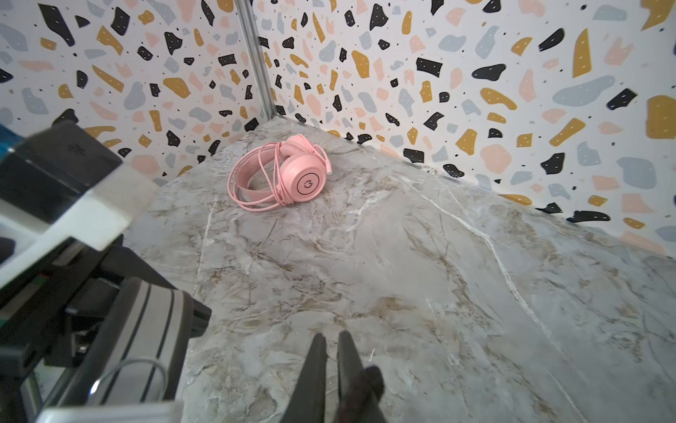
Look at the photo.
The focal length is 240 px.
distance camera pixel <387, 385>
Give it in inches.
About 11.9 in
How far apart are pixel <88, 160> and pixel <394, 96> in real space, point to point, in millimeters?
About 564 mm
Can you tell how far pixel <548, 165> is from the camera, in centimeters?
About 44.4 cm
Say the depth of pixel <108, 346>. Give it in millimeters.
About 96 mm
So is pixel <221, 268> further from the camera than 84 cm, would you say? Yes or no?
No
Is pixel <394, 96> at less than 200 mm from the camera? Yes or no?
No
